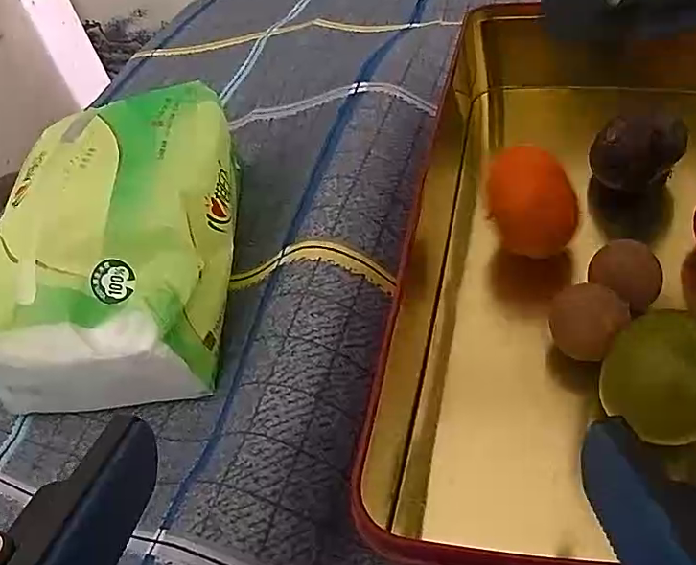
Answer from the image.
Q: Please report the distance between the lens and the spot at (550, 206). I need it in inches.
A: 7.6in
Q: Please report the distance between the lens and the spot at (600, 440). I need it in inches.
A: 4.0in
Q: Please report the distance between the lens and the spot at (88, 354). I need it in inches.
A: 7.1in
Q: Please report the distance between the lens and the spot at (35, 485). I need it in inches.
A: 7.6in
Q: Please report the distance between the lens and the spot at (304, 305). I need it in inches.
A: 7.5in
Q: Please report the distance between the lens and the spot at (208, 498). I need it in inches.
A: 5.8in
